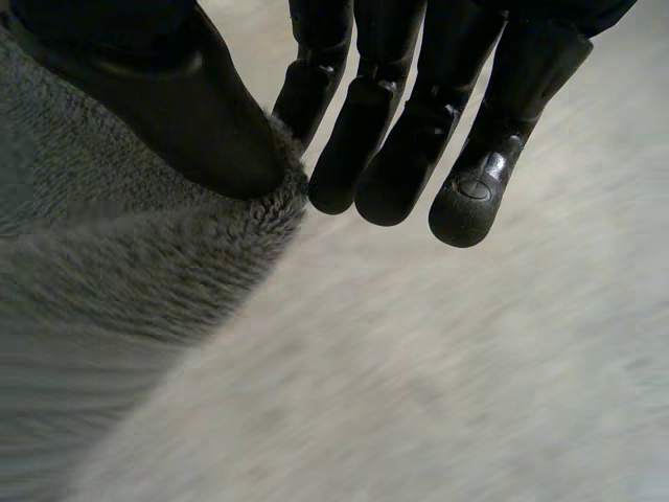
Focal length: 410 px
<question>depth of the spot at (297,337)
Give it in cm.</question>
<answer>Approximately 54.0 cm</answer>
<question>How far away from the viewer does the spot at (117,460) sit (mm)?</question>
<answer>Approximately 456 mm</answer>
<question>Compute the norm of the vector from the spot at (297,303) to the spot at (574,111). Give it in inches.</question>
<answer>Approximately 25.8 in</answer>
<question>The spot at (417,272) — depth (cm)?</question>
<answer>Approximately 60.2 cm</answer>
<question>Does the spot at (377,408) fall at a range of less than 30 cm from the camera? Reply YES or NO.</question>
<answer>NO</answer>
